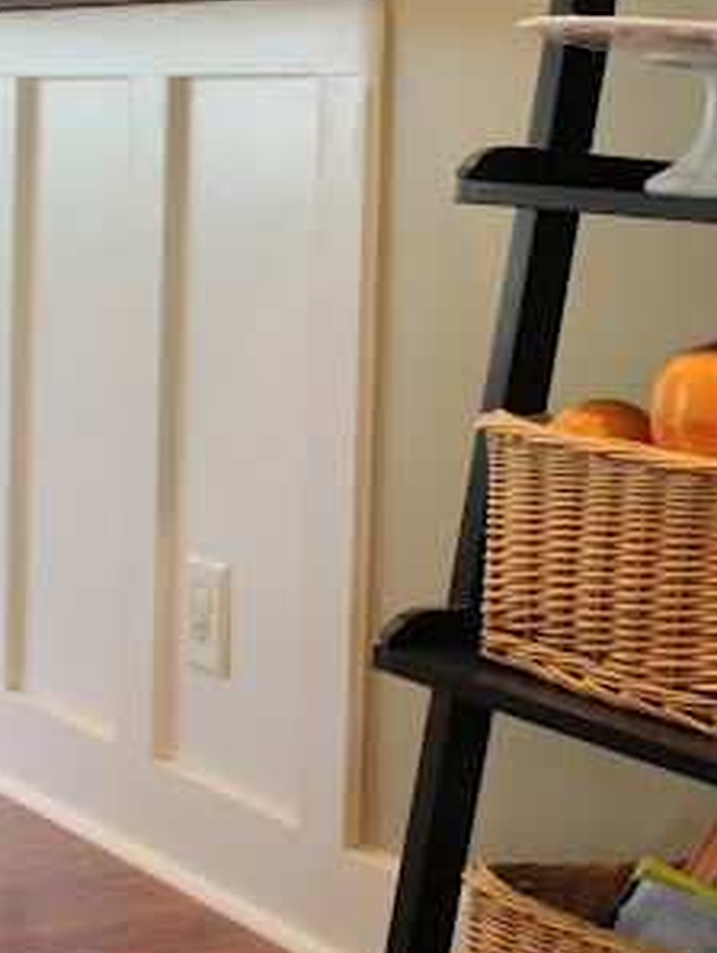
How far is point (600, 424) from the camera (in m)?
1.803
